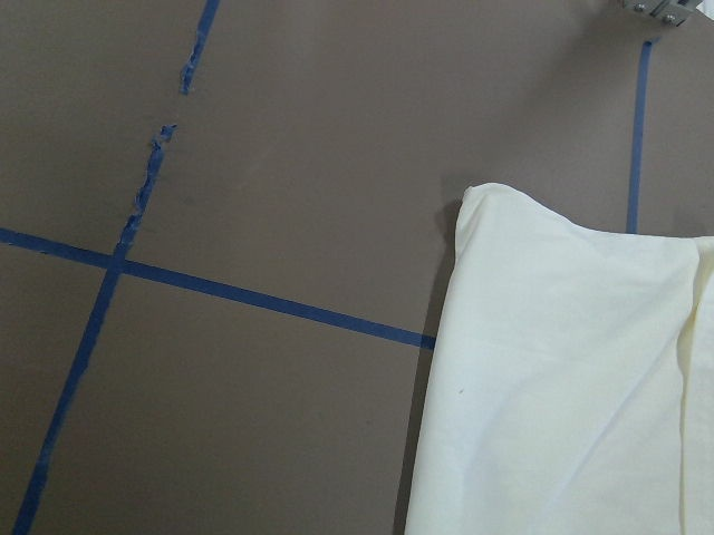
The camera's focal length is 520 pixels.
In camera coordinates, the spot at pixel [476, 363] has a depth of 394 mm.
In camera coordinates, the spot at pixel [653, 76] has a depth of 503 mm.
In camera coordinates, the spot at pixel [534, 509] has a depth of 378 mm.
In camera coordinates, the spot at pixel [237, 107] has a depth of 415 mm.
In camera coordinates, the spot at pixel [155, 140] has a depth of 396 mm.
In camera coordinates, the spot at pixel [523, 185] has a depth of 446 mm.
